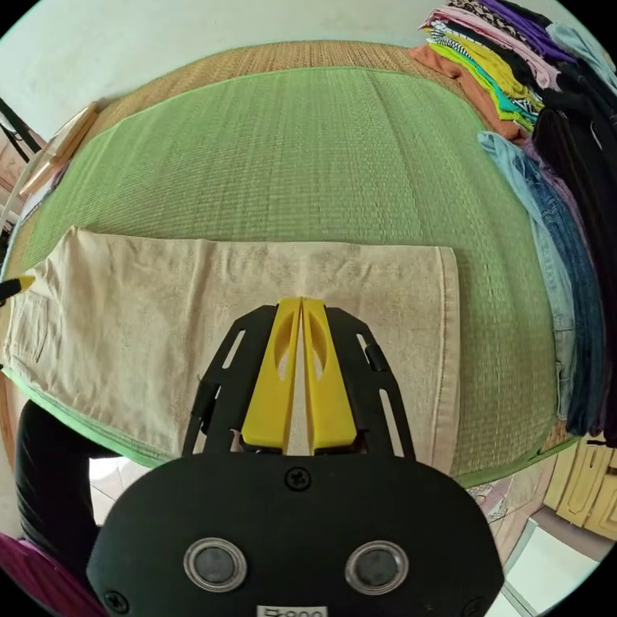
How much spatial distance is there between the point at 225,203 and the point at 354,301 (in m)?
0.227

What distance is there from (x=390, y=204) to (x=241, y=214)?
203 mm

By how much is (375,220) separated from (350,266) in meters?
0.081

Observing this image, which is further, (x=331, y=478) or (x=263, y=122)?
(x=263, y=122)

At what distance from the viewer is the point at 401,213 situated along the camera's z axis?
272mm

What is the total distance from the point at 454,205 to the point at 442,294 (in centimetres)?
15.5

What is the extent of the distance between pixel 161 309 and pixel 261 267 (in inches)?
5.63

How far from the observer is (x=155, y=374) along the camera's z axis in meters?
0.235

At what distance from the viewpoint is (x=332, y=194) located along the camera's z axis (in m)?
0.283

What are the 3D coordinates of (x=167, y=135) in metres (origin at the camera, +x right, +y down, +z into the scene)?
(-0.312, -0.391, 0.353)

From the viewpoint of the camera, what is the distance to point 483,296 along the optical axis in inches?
9.52

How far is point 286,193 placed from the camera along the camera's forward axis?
0.287 metres

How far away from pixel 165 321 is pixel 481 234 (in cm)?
44.8

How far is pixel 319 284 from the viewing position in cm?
24.7

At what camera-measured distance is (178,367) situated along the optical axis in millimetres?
236

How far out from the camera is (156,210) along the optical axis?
30.3 centimetres

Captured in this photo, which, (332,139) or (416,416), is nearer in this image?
(416,416)

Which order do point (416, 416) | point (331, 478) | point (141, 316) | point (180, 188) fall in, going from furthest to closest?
point (180, 188) > point (141, 316) > point (416, 416) > point (331, 478)

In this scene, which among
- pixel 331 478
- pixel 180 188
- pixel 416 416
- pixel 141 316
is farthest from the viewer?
pixel 180 188

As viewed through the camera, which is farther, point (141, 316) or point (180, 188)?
point (180, 188)

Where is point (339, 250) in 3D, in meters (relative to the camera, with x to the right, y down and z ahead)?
(0.036, -0.067, 0.254)

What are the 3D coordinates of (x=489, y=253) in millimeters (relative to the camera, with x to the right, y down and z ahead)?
(256, -76, 253)

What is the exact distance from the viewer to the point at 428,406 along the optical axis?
0.208 m
